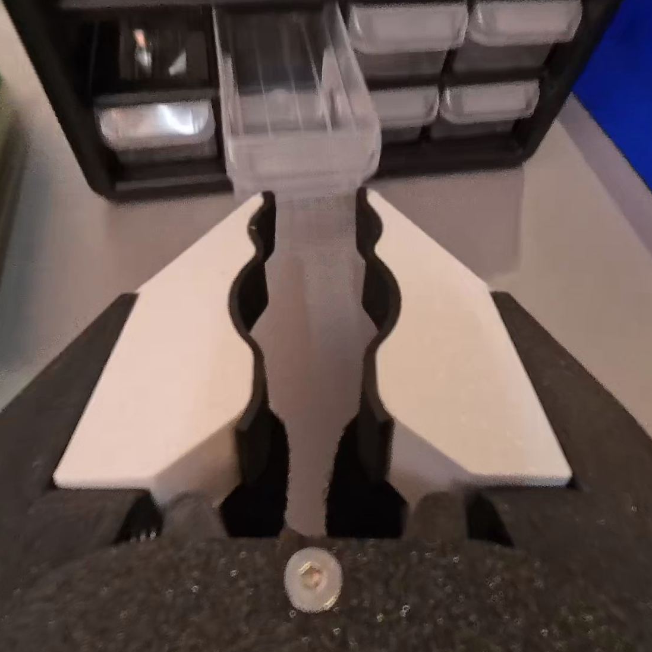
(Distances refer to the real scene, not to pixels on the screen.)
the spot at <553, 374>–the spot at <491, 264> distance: 7.8 inches.
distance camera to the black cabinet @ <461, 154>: 10.9 inches.
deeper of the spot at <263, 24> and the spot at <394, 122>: The spot at <394, 122>.
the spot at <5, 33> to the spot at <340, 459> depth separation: 4.3 inches.
